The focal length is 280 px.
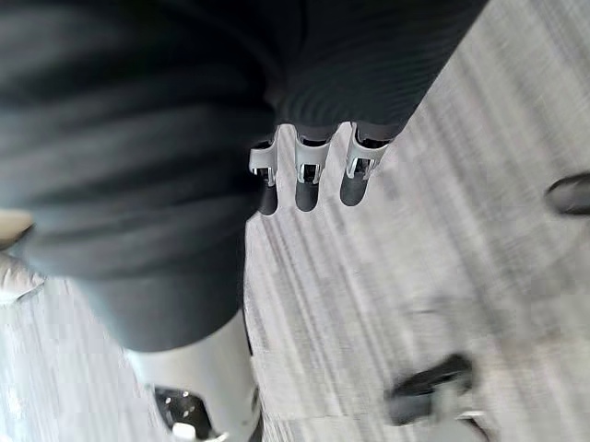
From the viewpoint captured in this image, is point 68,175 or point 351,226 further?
point 351,226

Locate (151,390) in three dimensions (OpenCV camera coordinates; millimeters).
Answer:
(-33, 38, 67)

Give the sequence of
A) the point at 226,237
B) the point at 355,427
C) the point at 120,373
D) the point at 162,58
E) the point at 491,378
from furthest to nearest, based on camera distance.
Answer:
the point at 120,373 → the point at 355,427 → the point at 491,378 → the point at 226,237 → the point at 162,58

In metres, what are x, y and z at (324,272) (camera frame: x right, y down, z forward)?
(0.079, 0.089, 0.627)

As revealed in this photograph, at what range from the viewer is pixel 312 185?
6.95 inches

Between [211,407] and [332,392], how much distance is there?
2.170 ft

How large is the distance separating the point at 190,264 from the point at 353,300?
578 mm

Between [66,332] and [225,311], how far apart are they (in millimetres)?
1788

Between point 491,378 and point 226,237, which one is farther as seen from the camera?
point 491,378

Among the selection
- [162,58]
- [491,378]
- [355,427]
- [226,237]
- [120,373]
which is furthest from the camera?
[120,373]

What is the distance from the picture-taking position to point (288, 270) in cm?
67.5

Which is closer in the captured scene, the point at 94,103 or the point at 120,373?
the point at 94,103

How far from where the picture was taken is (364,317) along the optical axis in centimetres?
58.6

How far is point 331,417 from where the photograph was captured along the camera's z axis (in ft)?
2.106

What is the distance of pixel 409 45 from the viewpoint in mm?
63

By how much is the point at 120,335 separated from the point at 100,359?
148.9cm

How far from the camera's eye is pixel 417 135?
20.09 inches

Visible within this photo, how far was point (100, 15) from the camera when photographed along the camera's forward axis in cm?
3.3

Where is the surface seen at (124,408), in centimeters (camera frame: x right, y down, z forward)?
(-66.5, 71.3, 112.3)

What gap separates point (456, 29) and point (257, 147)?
0.088m

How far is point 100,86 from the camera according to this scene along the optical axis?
40mm

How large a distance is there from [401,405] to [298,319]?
266 millimetres

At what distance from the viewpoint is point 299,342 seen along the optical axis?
672 mm
